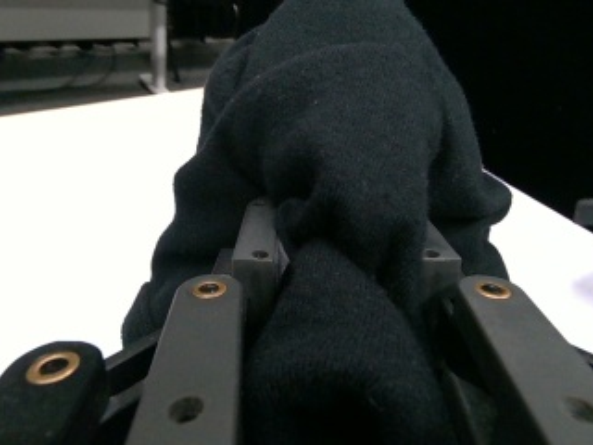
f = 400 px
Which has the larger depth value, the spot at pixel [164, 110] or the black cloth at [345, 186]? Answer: The spot at pixel [164, 110] is the farther one.
